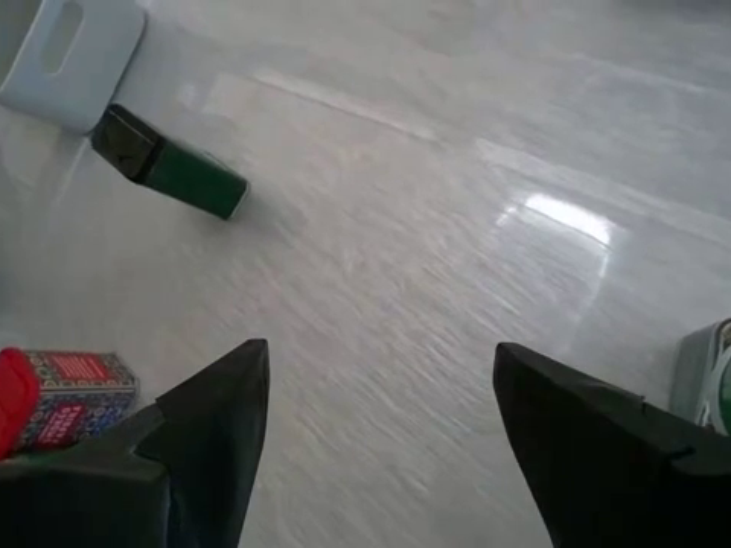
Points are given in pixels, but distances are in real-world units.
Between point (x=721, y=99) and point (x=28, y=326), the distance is 51.3 cm.
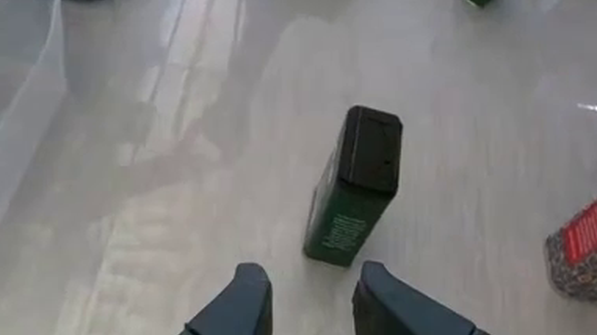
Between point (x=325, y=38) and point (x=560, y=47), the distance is 24.4 cm.
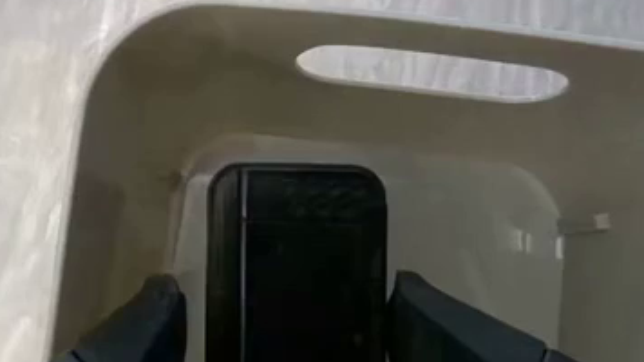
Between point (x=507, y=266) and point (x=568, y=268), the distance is 1.8 cm.
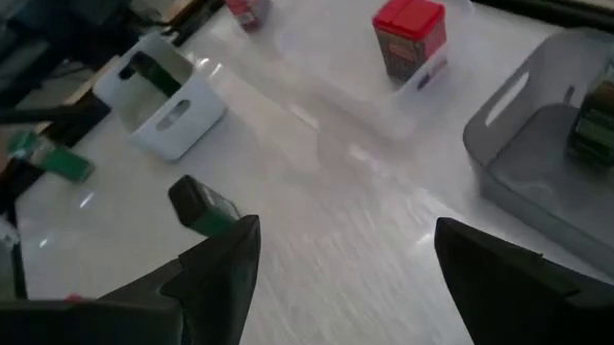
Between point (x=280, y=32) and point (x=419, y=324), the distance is 47.5 cm.
